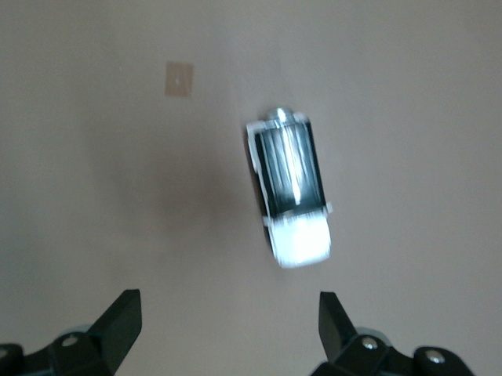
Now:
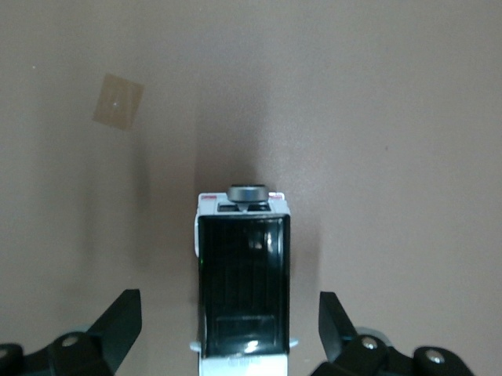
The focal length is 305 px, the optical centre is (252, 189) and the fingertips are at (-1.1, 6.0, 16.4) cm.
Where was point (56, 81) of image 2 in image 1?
[135, 73]
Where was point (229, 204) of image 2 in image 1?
[269, 121]
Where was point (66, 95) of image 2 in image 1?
[143, 82]
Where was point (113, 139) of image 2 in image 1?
[180, 105]
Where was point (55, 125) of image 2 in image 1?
[140, 104]
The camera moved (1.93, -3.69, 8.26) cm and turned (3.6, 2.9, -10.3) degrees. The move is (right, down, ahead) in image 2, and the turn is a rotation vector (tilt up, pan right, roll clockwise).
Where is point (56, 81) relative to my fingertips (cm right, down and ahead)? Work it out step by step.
Same point in image 1: (135, 73)
Lens distortion: small
Corrected for the turn = (135, 73) rotated by (-3.6, -2.9, 10.3) degrees = (141, 72)
Parallax in x = 141 - 56 = 85 px
Pixels from centre = 141 - 252 = -111 px
Depth = (focal length * move right - pixels from centre * move ahead) / parallax = (305 * 1.93 - (-111) * 8.26) / 85 = (588.65 - (-916.86)) / 85 = 1505.51 / 85 = 17.7 cm
Right of the camera ~ -11.6 cm
Down from the camera ~ -6.4 cm
From the fingertips = (right, down, depth) - fingertips = (-11.6, -6.4, 17.7) - (-1.1, 6.0, 16.4) = (-10.5, -12.4, 1.3) cm
Between the fingers? no
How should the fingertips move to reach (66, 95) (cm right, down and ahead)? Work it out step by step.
Same point in image 1: (143, 82)
Lens distortion: small
Corrected for the turn = (143, 82) rotated by (-3.6, -2.9, 10.3) degrees = (147, 82)
Parallax in x = 147 - 66 = 81 px
Pixels from centre = 147 - 252 = -105 px
Depth = (focal length * move right - pixels from centre * move ahead) / parallax = (305 * 1.93 - (-105) * 8.26) / 81 = (588.65 - (-867.3)) / 81 = 1455.95 / 81 = 18.0 cm
Right of the camera ~ -11.2 cm
Down from the camera ~ -5.6 cm
From the fingertips = (right, down, depth) - fingertips = (-11.2, -5.6, 18.0) - (-1.1, 6.0, 16.4) = (-10.1, -11.6, 1.6) cm
Between the fingers? no
